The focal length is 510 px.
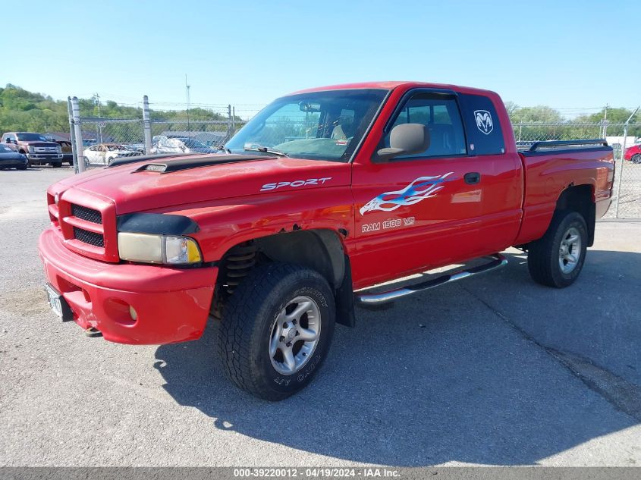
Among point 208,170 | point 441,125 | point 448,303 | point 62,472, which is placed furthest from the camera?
point 448,303

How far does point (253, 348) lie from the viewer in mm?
2957

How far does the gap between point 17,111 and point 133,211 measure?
2984 inches

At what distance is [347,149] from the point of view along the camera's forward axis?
3.56 meters

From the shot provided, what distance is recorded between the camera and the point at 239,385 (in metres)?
3.09

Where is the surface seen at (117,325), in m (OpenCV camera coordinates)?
(-1.07, 0.45, 2.70)

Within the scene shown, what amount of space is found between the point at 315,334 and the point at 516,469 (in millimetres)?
1380

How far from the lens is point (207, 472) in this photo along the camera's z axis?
256cm

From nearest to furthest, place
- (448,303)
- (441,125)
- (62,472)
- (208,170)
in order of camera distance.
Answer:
(62,472) < (208,170) < (441,125) < (448,303)

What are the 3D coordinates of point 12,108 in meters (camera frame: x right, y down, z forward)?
(-42.81, -18.24, 71.19)

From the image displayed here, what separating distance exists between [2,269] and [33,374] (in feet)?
9.67

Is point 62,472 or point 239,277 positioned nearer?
point 62,472

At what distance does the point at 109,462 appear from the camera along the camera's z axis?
2615 millimetres

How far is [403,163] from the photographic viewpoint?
3.71m

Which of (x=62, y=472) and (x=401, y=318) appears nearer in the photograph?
(x=62, y=472)

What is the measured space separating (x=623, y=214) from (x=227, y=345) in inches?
403

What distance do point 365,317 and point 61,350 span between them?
2.50 metres

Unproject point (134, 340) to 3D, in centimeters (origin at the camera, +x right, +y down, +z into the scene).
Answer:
(-98, 53, 271)

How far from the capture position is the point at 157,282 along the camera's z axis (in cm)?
258

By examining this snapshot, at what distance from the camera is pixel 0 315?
14.6ft

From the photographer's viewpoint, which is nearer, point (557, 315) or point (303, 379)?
point (303, 379)

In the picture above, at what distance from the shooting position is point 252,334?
2.94m

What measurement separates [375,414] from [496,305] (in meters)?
2.47
